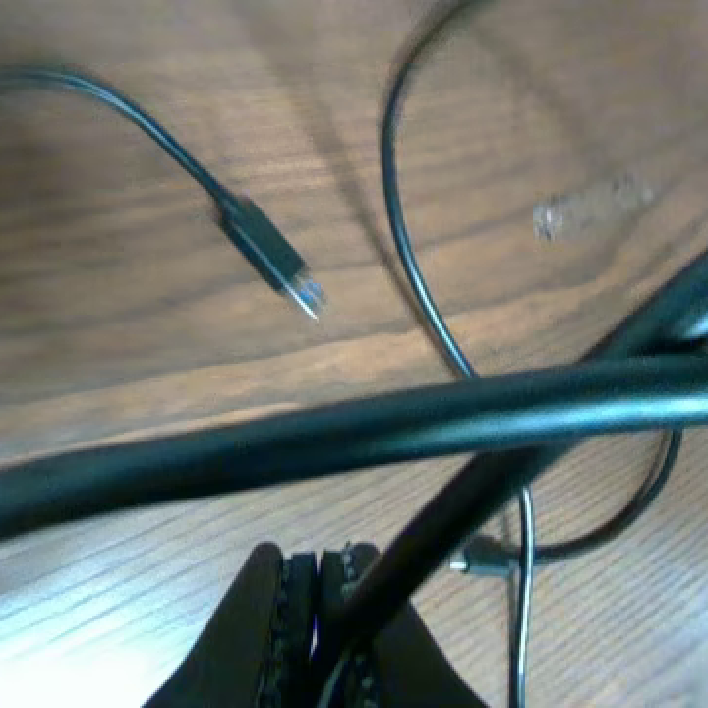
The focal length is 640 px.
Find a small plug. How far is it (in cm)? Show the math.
Position in the image: (258, 238)
Edge pixels: (224, 199), (319, 312)
Size in the image = √((319 − 224)² + (312 − 199)²) = 148 px
Actual size ≈ 4.8 cm
Distance = focal length × actual size ÷ size in the image = 640 × 4.8 ÷ 148 = 20.8 cm
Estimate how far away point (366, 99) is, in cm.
23.4
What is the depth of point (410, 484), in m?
0.228
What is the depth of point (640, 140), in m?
0.305
